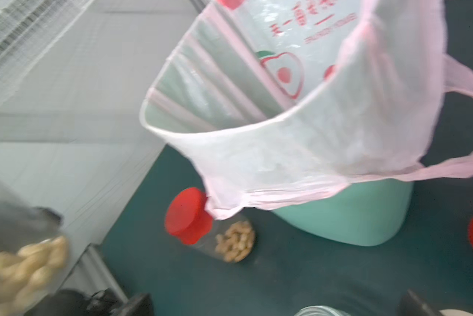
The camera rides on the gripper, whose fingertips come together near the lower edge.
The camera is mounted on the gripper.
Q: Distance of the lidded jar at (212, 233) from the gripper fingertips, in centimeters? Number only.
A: 27
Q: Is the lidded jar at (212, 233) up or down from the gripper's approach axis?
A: down
